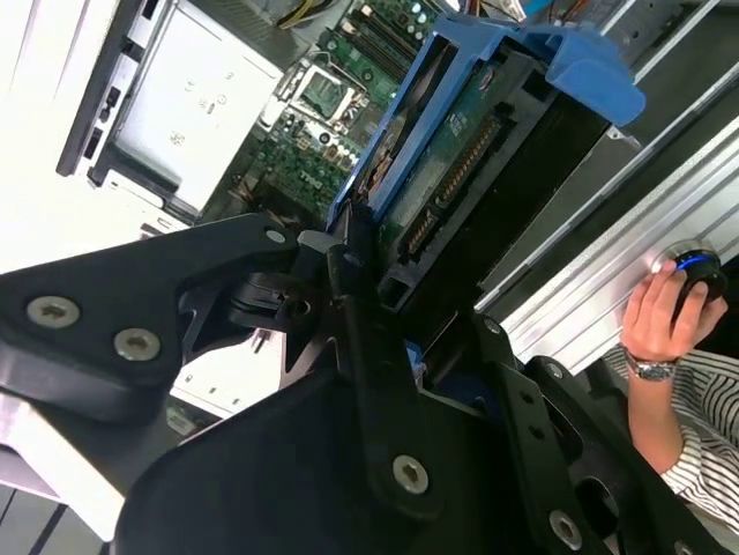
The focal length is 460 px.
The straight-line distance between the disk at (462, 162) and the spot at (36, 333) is 90mm.
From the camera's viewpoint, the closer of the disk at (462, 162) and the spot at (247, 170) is the disk at (462, 162).
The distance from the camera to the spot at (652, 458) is 743mm.
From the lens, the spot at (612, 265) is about 573mm away.
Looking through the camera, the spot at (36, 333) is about 62mm away.
